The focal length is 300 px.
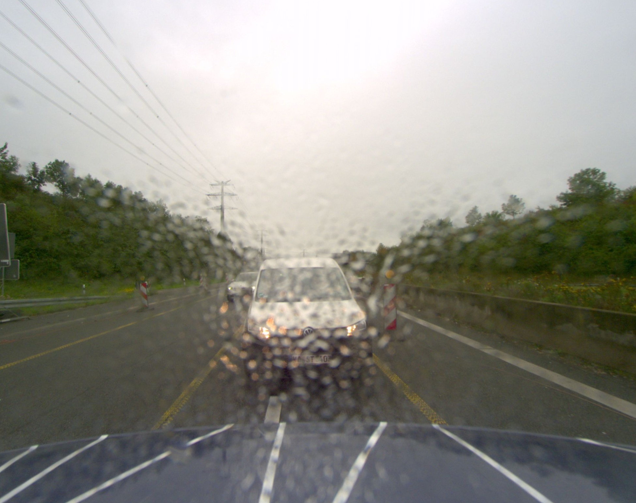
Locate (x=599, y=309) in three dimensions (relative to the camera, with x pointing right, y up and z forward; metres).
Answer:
(4.66, -1.01, 5.58)

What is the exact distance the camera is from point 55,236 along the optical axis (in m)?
26.7

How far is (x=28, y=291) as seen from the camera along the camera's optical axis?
21.3 meters

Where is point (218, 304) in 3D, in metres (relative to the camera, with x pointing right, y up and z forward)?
(-5.16, -2.72, 14.50)

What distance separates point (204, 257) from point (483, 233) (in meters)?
56.9

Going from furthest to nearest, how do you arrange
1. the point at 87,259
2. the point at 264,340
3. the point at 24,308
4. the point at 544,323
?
the point at 87,259 → the point at 24,308 → the point at 544,323 → the point at 264,340

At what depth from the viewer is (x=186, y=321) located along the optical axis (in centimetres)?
970

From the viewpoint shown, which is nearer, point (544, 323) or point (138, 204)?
point (544, 323)

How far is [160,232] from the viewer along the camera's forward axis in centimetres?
4748

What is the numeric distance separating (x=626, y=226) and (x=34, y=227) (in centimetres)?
6854

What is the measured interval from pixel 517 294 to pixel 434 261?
64.5 meters

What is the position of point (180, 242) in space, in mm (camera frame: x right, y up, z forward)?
(-26001, 1539, 52913)

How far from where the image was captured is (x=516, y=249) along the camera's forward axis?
5208 cm

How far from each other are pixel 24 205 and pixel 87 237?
18.9 ft

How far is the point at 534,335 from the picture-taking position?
6028mm

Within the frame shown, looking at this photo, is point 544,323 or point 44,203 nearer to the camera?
point 544,323

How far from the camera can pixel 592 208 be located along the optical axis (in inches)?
2150

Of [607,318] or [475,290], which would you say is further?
[475,290]

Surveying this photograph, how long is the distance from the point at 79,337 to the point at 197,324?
3169mm

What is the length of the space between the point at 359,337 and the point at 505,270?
185 ft

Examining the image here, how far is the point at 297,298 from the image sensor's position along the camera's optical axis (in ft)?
19.5

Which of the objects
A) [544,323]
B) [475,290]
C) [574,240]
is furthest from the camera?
[574,240]

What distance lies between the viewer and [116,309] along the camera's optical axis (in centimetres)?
1305
